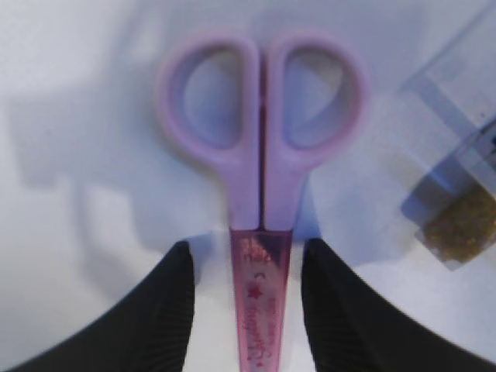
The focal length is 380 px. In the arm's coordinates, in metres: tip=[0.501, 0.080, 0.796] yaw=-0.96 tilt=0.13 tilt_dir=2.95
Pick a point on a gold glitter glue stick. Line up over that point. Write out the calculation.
Gold glitter glue stick: pixel (453, 228)
Spot straight below the gripper: (245, 251)
Error right in the picture ~ 0.056 m
Error up in the picture ~ 0.018 m
Picture right, in the arm's axes = (cos(yaw), sin(yaw)) = (cos(-0.96), sin(-0.96)) = (0.574, -0.819)
Picture up, in the arm's axes = (-sin(yaw), cos(yaw)) = (0.819, 0.574)
Move = error right * picture right + error up * picture up = 0.056 * (0.574, -0.819) + 0.018 * (0.819, 0.574) = (0.047, -0.036) m
New position = tip + move = (0.501, 0.080) + (0.047, -0.036) = (0.548, 0.044) m
Length of the move = sqrt(0.047**2 + (-0.036)**2) = 0.059 m
Lined up to begin with (within 0.02 m)? 0.059 >= 0.02, so no
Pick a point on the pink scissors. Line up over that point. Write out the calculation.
Pink scissors: pixel (261, 163)
Spot straight below the gripper: (245, 251)
Error right in the picture ~ 0.004 m
Error up in the picture ~ 0.033 m
Picture right, in the arm's axes = (cos(yaw), sin(yaw)) = (cos(-0.96), sin(-0.96)) = (0.574, -0.819)
Picture up, in the arm's axes = (-sin(yaw), cos(yaw)) = (0.819, 0.574)
Move = error right * picture right + error up * picture up = 0.004 * (0.574, -0.819) + 0.033 * (0.819, 0.574) = (0.029, 0.016) m
New position = tip + move = (0.501, 0.080) + (0.029, 0.016) = (0.530, 0.096) m
Length of the move = sqrt(0.029**2 + 0.016**2) = 0.033 m
Lined up to begin with (within 0.02 m)? 0.033 >= 0.02, so no
